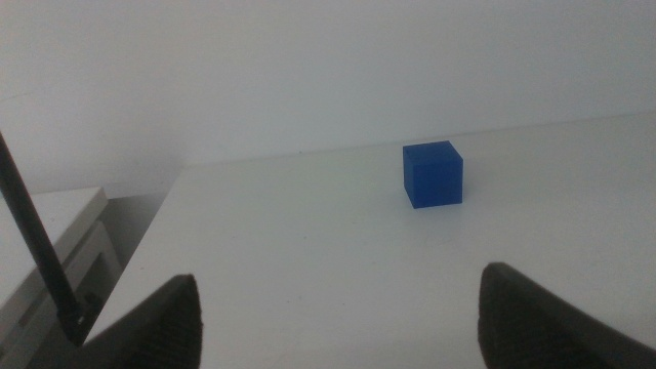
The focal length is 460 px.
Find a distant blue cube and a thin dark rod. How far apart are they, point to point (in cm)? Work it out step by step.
Distant blue cube: at (431, 174), depth: about 46.6 cm
Thin dark rod: at (36, 241), depth: about 44.9 cm
Offset in the image plane: about 39.0 cm
Depth offset = 46.6 - 44.9 = 1.7 cm
Distance = sqrt(offset in the image plane^2 + depth offset^2) = sqrt(39.0^2 + 1.7^2) = 39.0 cm
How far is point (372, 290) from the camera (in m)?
0.386
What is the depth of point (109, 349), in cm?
8.1
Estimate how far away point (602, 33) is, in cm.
58.5
